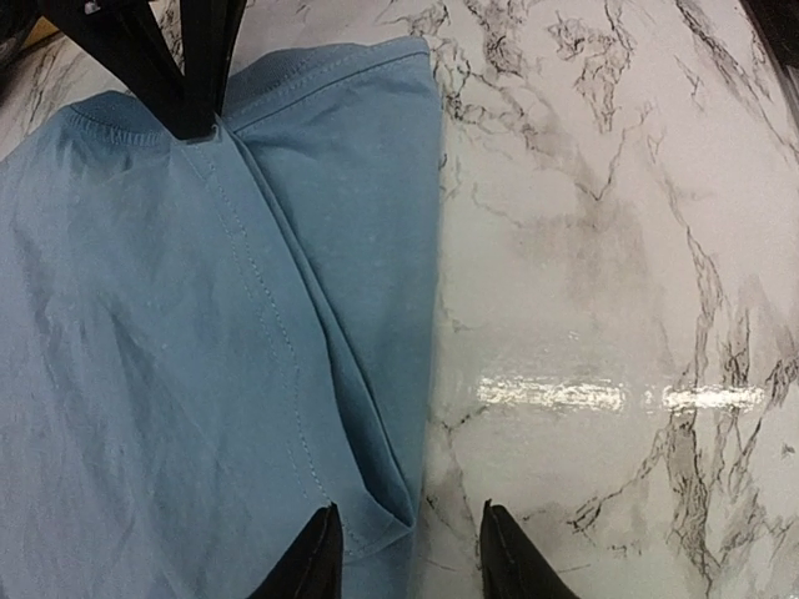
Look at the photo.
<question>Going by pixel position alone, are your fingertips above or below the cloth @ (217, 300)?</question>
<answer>The fingertips appear below the cloth @ (217, 300) in the picture.</answer>
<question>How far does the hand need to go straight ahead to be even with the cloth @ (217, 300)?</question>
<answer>2.7in along the approach axis.</answer>
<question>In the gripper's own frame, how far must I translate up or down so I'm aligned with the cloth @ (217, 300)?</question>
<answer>Move 1.2in up.</answer>
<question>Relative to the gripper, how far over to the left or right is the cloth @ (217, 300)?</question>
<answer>2.8in left.</answer>
